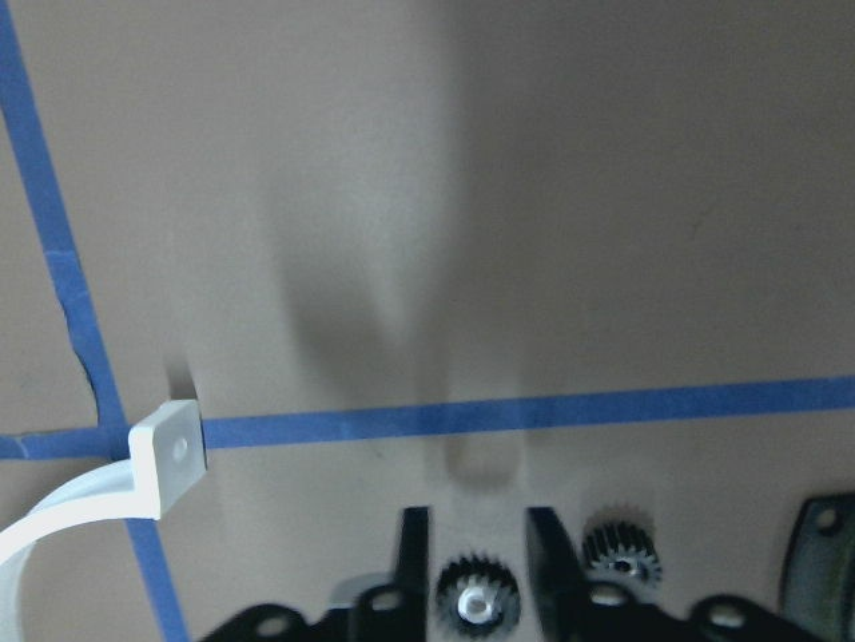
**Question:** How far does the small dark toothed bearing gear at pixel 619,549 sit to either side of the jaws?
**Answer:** right 0.042 m

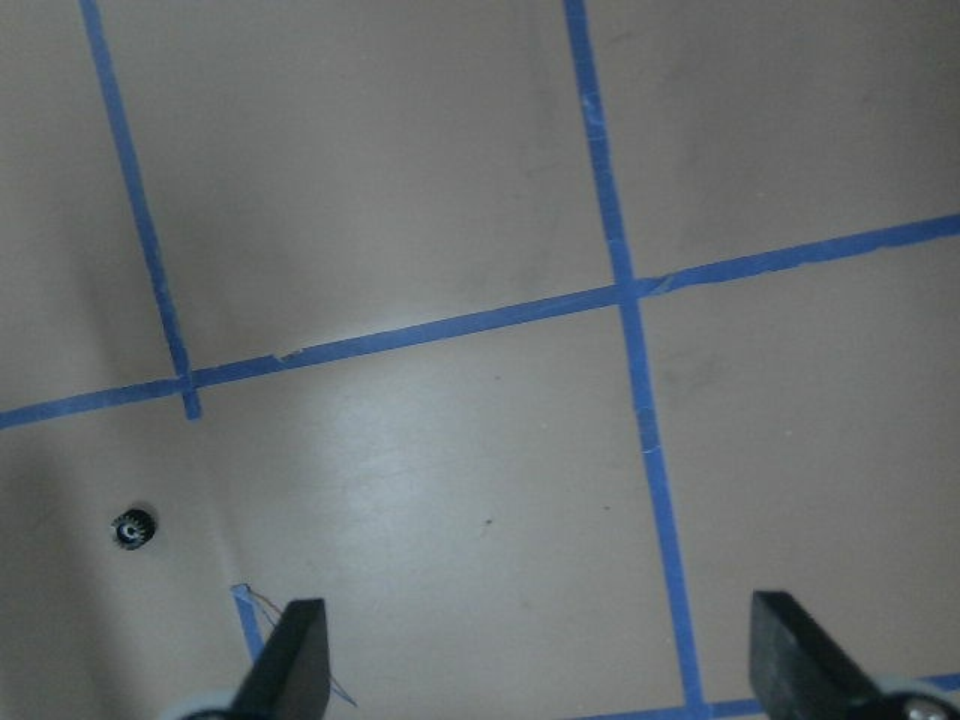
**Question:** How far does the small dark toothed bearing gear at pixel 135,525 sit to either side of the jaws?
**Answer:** left 0.214 m

